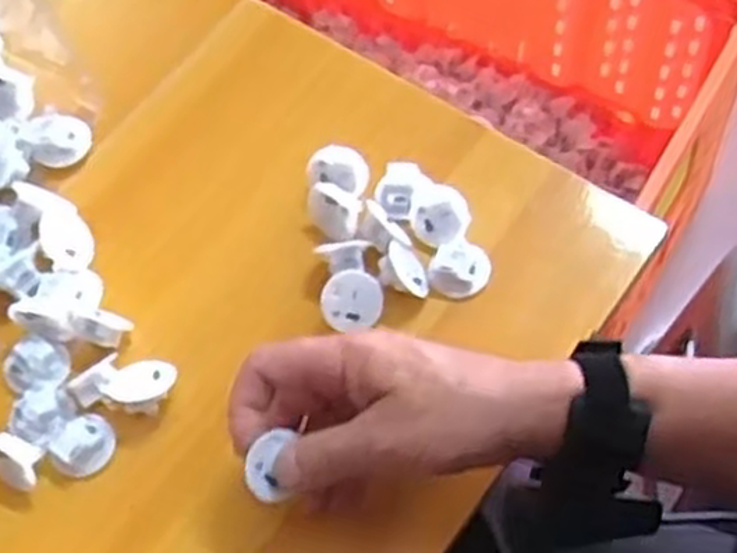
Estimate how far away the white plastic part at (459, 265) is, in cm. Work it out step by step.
Edge pixels: (427, 269), (492, 269)
True size ≈ 3.5 cm
Size in the image = 492 − 427 = 65 px
Focal length ≈ 1050 px
Distance from the camera = focal length × true size ÷ size in the image = 1050 × 3.5 ÷ 65 = 56.5 cm
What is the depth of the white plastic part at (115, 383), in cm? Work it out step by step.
Edge pixels: (70, 379), (172, 389)
True size ≈ 5.2 cm
Size in the image = √((172 − 70)² + (389 − 379)²) = 102 px
Distance from the camera = focal length × true size ÷ size in the image = 1050 × 5.2 ÷ 102 = 53.5 cm
